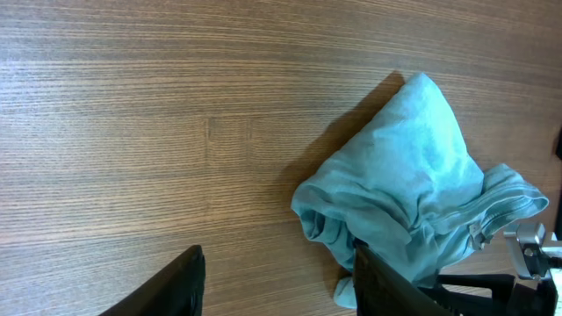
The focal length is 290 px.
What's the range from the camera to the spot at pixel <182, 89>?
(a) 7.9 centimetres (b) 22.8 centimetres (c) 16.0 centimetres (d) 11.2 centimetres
(b)
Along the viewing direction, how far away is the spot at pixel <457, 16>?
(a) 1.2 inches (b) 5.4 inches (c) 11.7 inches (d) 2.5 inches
(c)
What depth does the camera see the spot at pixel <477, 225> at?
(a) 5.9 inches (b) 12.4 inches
(b)
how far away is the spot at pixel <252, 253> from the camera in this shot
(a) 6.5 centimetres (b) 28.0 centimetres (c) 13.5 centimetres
(b)
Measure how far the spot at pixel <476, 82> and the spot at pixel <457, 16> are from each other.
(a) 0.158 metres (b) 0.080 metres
(b)
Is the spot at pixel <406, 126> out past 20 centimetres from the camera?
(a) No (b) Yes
(b)
